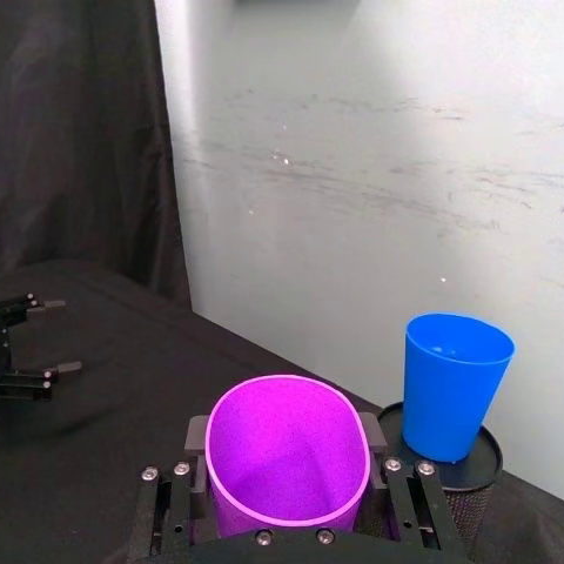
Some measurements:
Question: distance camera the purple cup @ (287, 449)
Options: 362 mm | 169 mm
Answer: 169 mm

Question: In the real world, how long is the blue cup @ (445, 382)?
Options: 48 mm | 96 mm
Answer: 96 mm

